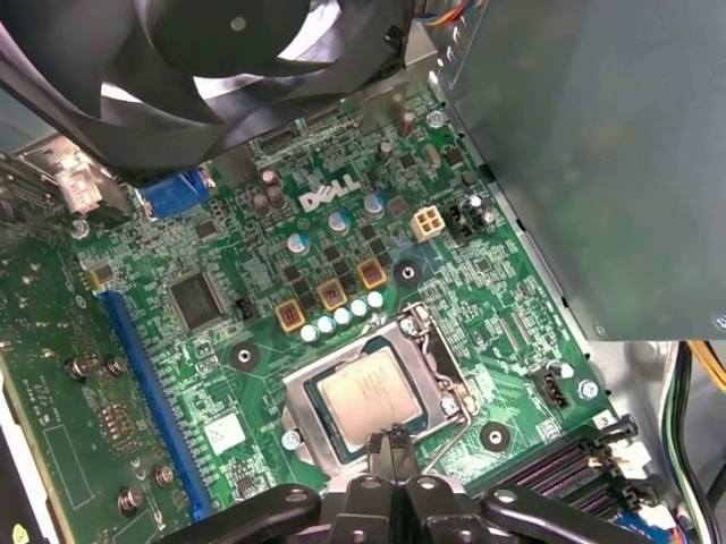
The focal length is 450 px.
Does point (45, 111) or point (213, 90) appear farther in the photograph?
point (213, 90)

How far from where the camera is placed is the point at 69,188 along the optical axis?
0.166 metres

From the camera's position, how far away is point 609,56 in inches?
4.65

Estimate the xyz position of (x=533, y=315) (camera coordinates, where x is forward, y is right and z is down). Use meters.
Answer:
(0.192, 0.073, 0.016)

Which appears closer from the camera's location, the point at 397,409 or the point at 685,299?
the point at 685,299

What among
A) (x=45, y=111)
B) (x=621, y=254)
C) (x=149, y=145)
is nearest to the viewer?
(x=45, y=111)

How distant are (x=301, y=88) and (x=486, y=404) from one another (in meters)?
0.140

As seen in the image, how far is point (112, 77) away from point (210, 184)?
0.079 meters

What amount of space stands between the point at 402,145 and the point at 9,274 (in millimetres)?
153

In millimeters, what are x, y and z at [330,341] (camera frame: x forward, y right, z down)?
(187, -14, 27)

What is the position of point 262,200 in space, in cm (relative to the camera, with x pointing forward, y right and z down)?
(18.3, -4.1, -3.2)

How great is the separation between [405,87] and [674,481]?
0.200 meters

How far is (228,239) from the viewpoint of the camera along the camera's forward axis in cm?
19.2

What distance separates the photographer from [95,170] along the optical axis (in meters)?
0.173

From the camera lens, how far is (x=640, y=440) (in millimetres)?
192

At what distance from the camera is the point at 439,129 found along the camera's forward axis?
8.03 inches

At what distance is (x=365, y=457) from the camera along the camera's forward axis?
0.573 ft

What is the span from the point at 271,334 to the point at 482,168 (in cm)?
12.2

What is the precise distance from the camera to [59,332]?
13.7cm

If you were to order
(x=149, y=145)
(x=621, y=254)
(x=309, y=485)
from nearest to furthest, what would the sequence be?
1. (x=149, y=145)
2. (x=621, y=254)
3. (x=309, y=485)

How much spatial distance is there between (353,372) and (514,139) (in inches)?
4.46

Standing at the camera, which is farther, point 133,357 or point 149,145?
point 133,357

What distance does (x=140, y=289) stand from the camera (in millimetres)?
187
